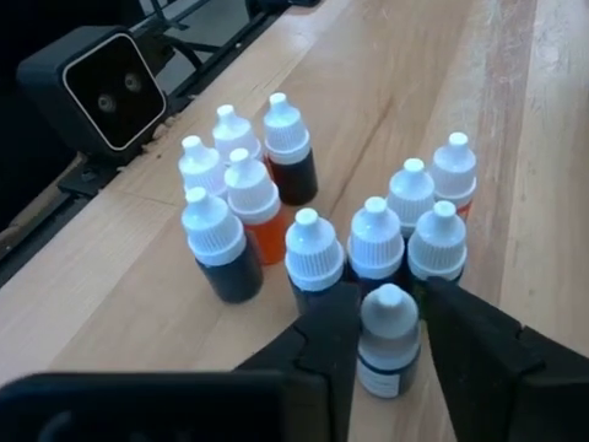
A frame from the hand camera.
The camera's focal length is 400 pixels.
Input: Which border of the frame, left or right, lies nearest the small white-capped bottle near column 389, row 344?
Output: right
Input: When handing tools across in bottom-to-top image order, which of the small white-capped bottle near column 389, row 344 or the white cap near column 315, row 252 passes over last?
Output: the white cap
